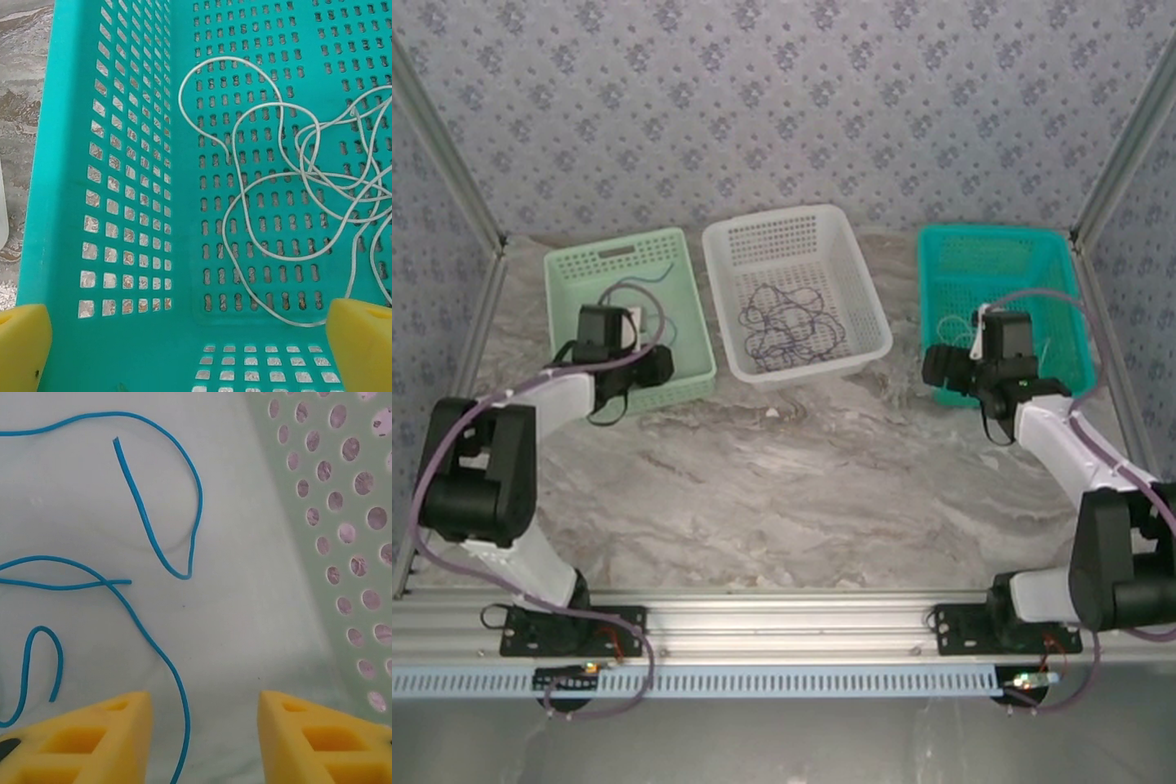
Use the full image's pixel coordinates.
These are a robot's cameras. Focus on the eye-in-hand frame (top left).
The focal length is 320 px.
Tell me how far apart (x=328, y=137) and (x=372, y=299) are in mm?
100

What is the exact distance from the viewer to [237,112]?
0.734 feet

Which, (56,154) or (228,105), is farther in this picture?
(228,105)

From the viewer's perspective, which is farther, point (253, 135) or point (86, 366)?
point (253, 135)

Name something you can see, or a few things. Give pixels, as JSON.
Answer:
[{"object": "pale white cable", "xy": [224, 236]}]

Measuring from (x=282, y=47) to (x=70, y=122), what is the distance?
0.177 metres

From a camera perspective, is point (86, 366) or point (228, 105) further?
point (228, 105)

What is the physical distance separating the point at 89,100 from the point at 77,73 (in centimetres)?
1.1

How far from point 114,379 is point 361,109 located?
20.8 cm

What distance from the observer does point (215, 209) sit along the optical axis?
205 mm

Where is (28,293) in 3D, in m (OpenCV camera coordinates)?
(-0.053, 0.031, 0.100)

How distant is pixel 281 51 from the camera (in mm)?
232

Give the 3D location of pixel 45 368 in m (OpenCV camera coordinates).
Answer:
(-0.045, 0.052, 0.093)

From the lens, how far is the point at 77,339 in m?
0.107

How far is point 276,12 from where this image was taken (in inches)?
9.58

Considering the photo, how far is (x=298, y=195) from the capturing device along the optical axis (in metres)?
0.199

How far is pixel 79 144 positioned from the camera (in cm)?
12.4

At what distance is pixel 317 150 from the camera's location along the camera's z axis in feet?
0.661
